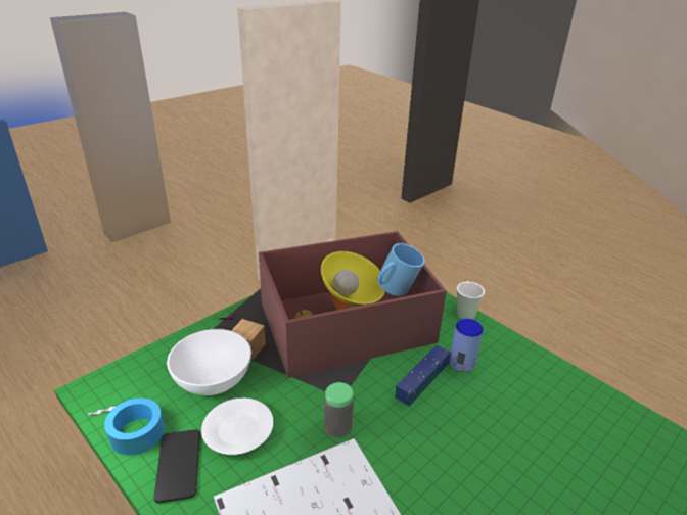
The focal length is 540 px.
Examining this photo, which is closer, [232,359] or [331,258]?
[232,359]

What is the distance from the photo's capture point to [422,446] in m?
1.14

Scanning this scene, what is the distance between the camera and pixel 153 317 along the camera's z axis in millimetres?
2803

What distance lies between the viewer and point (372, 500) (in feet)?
3.39

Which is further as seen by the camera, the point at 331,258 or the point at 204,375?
the point at 331,258

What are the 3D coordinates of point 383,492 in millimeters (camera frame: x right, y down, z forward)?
(79, 455, 1048)

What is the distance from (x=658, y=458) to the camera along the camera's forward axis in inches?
43.97

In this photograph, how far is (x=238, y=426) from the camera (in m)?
1.17

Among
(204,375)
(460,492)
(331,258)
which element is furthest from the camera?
(331,258)

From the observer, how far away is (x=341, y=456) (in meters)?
1.11

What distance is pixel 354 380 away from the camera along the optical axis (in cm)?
129.1

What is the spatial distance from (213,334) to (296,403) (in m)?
0.27

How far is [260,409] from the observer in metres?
1.20

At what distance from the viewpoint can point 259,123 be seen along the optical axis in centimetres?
258.7

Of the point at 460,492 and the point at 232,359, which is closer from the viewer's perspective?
the point at 460,492

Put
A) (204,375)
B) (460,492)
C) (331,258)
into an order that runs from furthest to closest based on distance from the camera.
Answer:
(331,258) > (204,375) > (460,492)

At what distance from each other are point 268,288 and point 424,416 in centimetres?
49.0

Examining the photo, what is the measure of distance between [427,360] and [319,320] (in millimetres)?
285

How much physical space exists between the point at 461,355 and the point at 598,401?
338 mm

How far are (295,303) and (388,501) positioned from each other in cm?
63.6

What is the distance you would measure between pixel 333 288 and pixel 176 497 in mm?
586

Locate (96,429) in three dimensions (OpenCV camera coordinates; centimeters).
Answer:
(-51.4, 36.0, 116.4)

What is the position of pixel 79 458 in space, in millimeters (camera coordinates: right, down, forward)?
(-995, 759, 2108)
